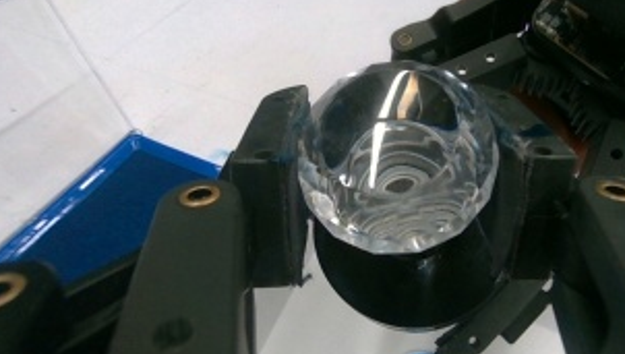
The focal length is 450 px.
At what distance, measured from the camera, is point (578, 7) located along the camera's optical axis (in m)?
0.119

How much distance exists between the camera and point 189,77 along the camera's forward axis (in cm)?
32.0

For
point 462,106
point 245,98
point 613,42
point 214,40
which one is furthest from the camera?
point 214,40

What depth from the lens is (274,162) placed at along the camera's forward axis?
7.9 cm

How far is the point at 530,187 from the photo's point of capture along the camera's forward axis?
7.5cm

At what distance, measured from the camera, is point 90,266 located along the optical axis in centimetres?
20.5

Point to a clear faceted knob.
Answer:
(396, 158)

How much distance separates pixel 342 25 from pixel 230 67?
11.3cm

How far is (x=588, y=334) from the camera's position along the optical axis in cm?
6.5

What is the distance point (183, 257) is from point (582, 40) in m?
0.127

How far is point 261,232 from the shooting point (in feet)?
0.278

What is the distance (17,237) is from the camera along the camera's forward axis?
209mm

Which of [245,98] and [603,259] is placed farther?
[245,98]

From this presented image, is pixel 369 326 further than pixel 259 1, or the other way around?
pixel 259 1

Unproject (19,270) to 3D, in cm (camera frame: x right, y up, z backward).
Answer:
(-4.0, -1.3, -6.7)

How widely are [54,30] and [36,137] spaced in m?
0.077

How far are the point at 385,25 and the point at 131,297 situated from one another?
0.374 metres

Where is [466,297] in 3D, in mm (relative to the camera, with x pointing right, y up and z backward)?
(35, -28, -101)
